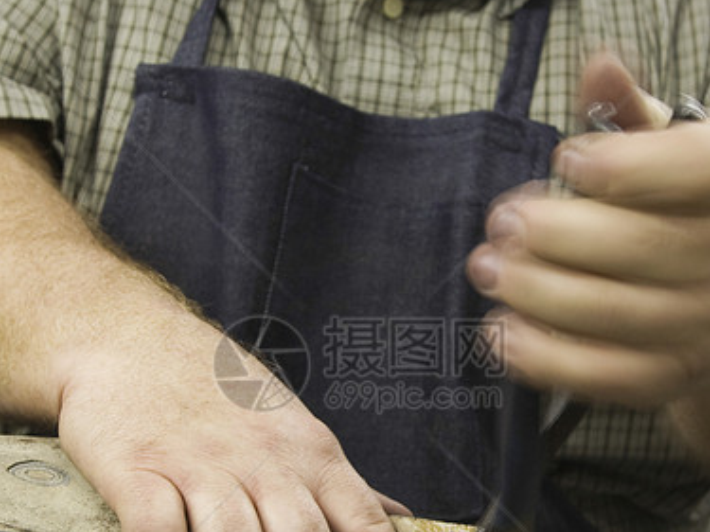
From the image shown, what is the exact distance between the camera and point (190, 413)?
0.62 metres

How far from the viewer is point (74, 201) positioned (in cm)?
95

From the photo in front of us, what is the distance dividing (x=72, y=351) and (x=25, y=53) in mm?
319

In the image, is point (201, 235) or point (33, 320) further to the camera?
point (201, 235)

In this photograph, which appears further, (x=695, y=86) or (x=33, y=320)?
(x=695, y=86)

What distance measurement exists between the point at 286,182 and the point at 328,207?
4 centimetres

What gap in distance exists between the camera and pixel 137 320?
0.70m

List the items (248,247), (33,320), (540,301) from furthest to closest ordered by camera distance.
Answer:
(248,247) > (33,320) > (540,301)

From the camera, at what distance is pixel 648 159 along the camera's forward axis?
0.49 m

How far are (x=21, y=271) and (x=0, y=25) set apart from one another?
0.23 meters

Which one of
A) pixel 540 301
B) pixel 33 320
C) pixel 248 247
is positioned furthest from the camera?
pixel 248 247

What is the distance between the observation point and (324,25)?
0.98 meters

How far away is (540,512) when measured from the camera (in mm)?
853

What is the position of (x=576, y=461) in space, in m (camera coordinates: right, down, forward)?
(0.16, 0.14, 0.88)

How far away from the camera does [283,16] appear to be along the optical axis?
3.15 feet

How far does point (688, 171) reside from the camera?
0.49m

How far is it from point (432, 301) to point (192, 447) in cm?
32

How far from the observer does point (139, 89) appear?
2.96 ft

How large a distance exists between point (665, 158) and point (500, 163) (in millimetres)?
400

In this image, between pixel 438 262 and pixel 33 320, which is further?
pixel 438 262

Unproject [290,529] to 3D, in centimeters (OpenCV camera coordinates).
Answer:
(-3, 12, 56)

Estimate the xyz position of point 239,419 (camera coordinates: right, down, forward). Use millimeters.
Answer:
(-58, 77, 623)

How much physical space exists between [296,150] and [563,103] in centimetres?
21
